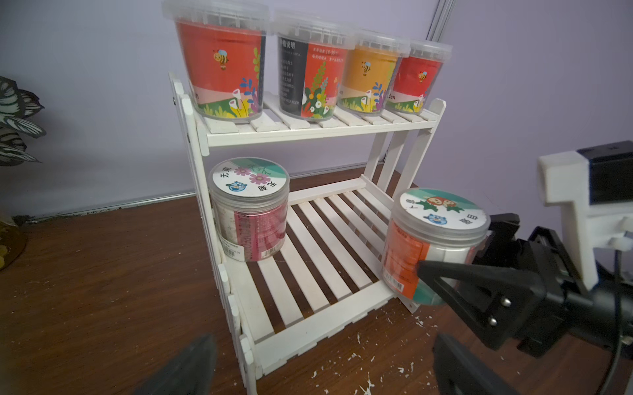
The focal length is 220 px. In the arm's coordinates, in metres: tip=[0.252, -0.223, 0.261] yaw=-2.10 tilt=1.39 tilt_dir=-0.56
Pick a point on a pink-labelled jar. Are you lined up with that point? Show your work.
Pink-labelled jar: at (250, 212)
Going straight down, the gripper lands: below the picture
Error right in the picture ~ -0.060 m
Error up in the picture ~ 0.131 m
Picture right, in the arm's axes = (cos(yaw), sin(yaw)) = (cos(-2.10), sin(-2.10)) = (-0.505, -0.863)
Picture up, in the arm's axes = (-sin(yaw), cos(yaw)) = (0.863, -0.505)
Move = error right * picture right + error up * picture up = -0.060 * (-0.505, -0.863) + 0.131 * (0.863, -0.505) = (0.143, -0.014) m
New position = tip + move = (0.252, -0.223) + (0.143, -0.014) = (0.395, -0.237) m
Length of the move = sqrt(0.143**2 + (-0.014)**2) = 0.144 m
Lined up (within 0.02 m)? 0.144 >= 0.02, so no
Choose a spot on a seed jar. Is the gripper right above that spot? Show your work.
Seed jar: at (434, 239)
Going straight down, the gripper lands: below the picture
Error right in the picture ~ 0.106 m
Error up in the picture ~ 0.096 m
Picture right, in the arm's axes = (cos(yaw), sin(yaw)) = (cos(-2.10), sin(-2.10)) = (-0.505, -0.863)
Picture up, in the arm's axes = (-sin(yaw), cos(yaw)) = (0.863, -0.505)
Move = error right * picture right + error up * picture up = 0.106 * (-0.505, -0.863) + 0.096 * (0.863, -0.505) = (0.029, -0.140) m
New position = tip + move = (0.252, -0.223) + (0.029, -0.140) = (0.281, -0.363) m
Length of the move = sqrt(0.029**2 + (-0.140)**2) = 0.143 m
Lined up (within 0.02 m)? 0.143 >= 0.02, so no
